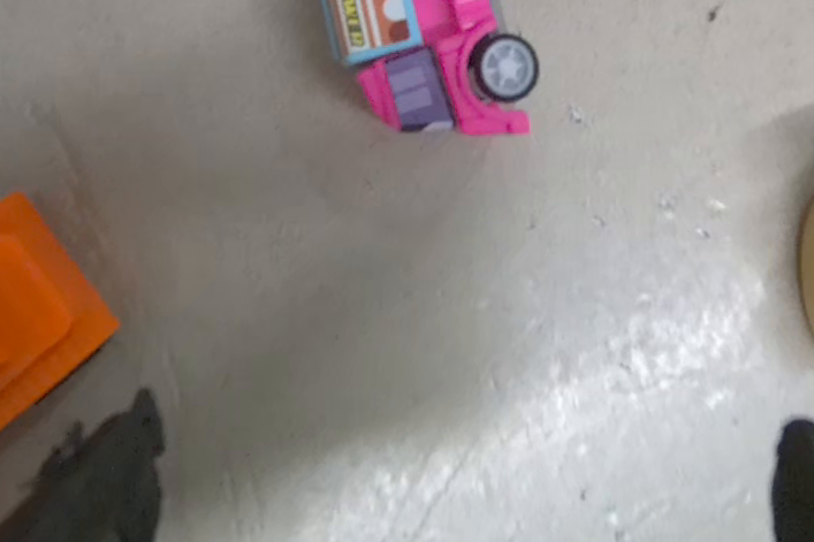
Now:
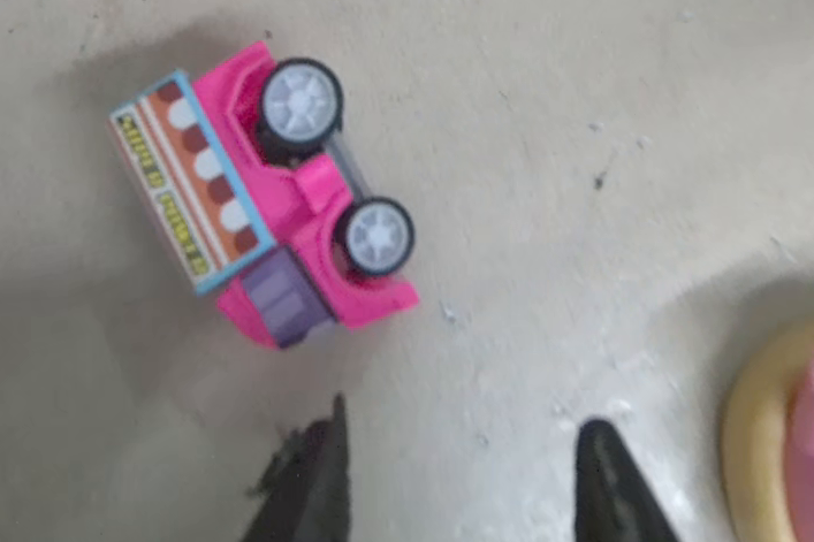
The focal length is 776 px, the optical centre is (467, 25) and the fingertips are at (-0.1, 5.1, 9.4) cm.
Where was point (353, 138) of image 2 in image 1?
out of view
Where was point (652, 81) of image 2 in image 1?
out of view
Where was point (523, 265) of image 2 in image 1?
[641, 81]
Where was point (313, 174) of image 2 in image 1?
out of view
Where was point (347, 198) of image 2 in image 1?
[490, 26]
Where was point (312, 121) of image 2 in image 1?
out of view
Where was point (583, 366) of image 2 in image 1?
[687, 169]
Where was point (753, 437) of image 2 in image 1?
out of view
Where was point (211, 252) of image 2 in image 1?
[369, 32]
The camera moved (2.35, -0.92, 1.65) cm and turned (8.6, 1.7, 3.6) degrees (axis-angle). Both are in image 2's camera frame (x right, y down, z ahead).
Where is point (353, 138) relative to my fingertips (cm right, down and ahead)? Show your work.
Same point in image 1: out of view, so can't triangulate
Depth ≈ 14.8 cm
Right of the camera ≈ -2.2 cm
Down from the camera ≈ 2.0 cm
From the fingertips = (right, down, depth) − fingertips = (-2.2, 2.0, 14.8) − (-0.1, 5.1, 9.4) = (-2.1, -3.1, 5.4) cm
Is that point where the fingertips would close? no
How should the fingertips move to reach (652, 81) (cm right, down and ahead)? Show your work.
Same point in image 1: out of view, so can't triangulate
Depth ≈ 16.5 cm
Right of the camera = (x − centre x) × depth / focal length = (652 − 467) × 16.5 / 776 = 3.9 cm
Down from the camera = (y − centre y) × depth / focal length = (81 − 25) × 16.5 / 776 = 1.2 cm
From the fingertips = (right, down, depth) − fingertips = (3.9, 1.2, 16.5) − (-0.1, 5.1, 9.4) = (4.0, -3.9, 7.1) cm
Is that point where the fingertips would close? no
